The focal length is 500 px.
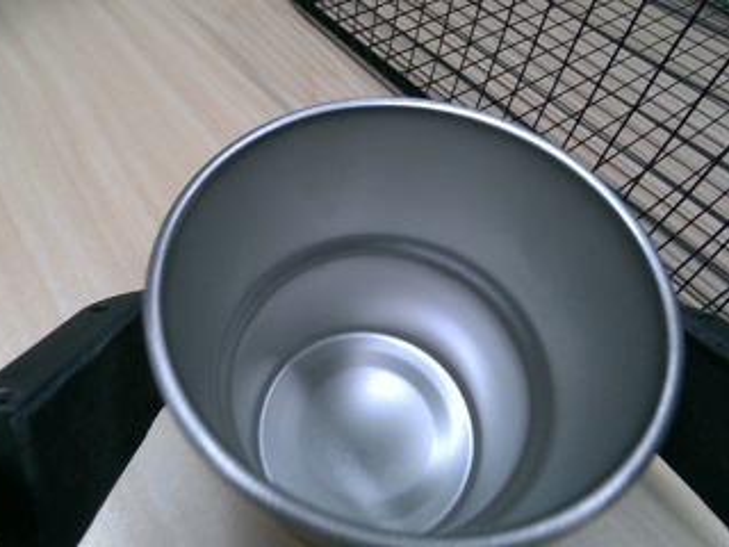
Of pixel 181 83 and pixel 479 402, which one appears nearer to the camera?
pixel 479 402

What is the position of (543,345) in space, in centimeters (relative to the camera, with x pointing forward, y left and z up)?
(10.0, -3.5, -1.4)

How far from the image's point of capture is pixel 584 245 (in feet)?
0.288

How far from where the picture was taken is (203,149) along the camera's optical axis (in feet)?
0.665

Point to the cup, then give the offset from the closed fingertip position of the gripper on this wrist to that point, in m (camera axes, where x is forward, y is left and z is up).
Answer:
(415, 331), offset (0.015, -0.010, -0.008)

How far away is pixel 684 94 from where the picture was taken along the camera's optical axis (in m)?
0.247

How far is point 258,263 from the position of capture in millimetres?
99

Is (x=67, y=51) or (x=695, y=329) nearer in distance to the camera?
(x=695, y=329)

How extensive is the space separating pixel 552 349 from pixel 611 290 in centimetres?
1.9

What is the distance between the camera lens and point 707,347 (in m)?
0.072

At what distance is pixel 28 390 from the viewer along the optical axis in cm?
5.5

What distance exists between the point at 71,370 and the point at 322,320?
69 millimetres

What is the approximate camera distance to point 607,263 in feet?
0.276

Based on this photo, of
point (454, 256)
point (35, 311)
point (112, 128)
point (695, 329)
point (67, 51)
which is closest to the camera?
point (695, 329)

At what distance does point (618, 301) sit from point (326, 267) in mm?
60

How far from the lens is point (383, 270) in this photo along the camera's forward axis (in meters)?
0.119

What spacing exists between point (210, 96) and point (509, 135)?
0.172 meters

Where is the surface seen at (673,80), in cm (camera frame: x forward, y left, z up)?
(25.3, -15.3, 9.6)
